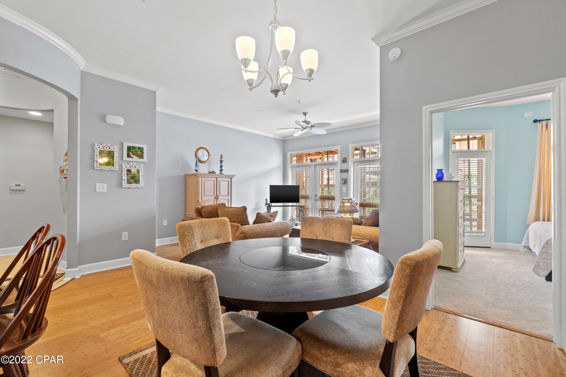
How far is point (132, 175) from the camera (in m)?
3.869
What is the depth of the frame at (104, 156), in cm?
362.3
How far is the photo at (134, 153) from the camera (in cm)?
390.8
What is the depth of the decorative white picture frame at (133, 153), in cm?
390.8
